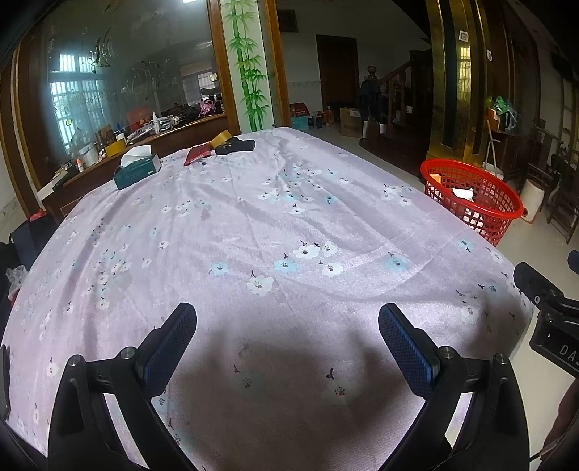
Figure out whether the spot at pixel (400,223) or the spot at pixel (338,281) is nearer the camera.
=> spot at pixel (338,281)
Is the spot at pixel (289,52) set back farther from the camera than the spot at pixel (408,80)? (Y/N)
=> Y
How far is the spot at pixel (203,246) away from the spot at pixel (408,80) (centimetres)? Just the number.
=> 366.8
